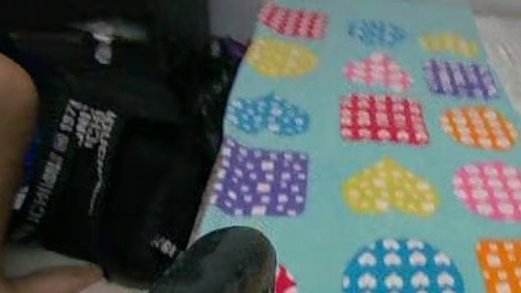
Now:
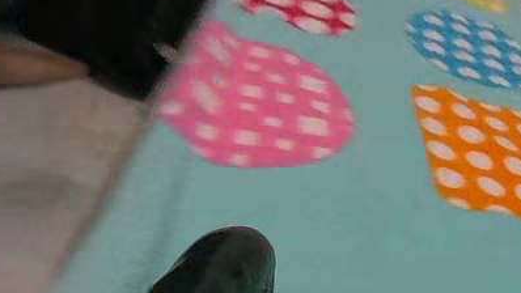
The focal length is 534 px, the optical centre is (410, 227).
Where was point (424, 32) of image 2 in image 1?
[359, 281]
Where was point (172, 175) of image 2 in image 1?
out of view
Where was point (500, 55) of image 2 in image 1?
[429, 282]
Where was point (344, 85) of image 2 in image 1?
out of view
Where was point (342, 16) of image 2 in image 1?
out of view
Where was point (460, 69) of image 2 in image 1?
out of view
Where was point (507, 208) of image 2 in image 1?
out of view
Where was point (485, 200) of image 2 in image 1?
out of view
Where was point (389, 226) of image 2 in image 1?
out of view
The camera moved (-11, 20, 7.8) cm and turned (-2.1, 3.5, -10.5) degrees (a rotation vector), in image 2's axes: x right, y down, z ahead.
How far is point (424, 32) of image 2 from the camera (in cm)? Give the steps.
Match in image 1: (359, 281)
Lens distortion: small
Corrected for the turn = (359, 281) rotated by (2.1, -3.5, 10.5) degrees = (319, 249)
Parallax in y = 249 - 32 = 217 px
Pixels from centre = 249 - 227 = 22 px
Depth = (focal length · move down - pixels from centre · move ahead) / parallax = (534 · 20 - 22 · 7.8) / 217 = (10680 - 171.6) / 217 = 10508.4 / 217 = 48.4 cm
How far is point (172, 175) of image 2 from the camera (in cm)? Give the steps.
Match in image 1: out of view, so can't triangulate
Estimated depth ≈ 25.0 cm
